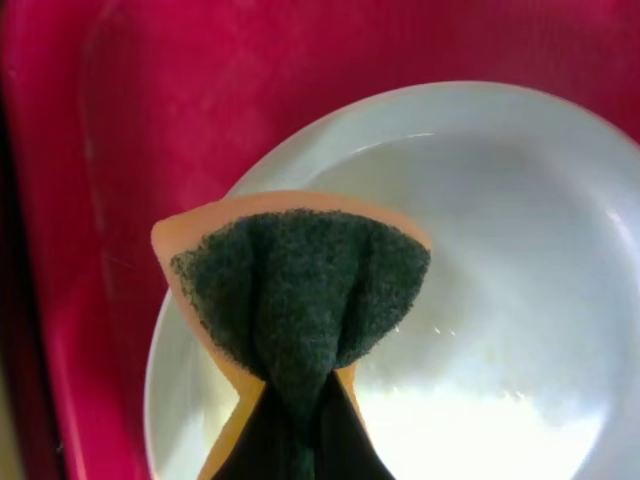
Q1. In this picture, how far from the camera is point (550,70)? Use millimeters. Answer in a sentence.
A1. I'd estimate 155 millimeters.

Q2. From the camera, how far is point (368,28)? Use millimeters. Answer in a sentence.
A2. I'd say 141 millimeters.

Q3. Which lies at the greater depth: point (623,43) or point (196,160)? Answer in a sentence.
A3. Point (623,43) is the farther one.

Q4. Which of point (595,307) and point (40,42) is at the front, depth-wise? Answer in a sentence.
A4. That would be point (40,42).

Q5. From this vantage point, how far off is point (356,247)? Use millimeters. Tell me briefly.
A5. Depth: 86 millimeters.

Q6. What's the as-the-crow-flies distance from point (368,28) to point (623,43)? Use millimeters. Tell me briefly.
A6. Best guess: 96 millimeters.

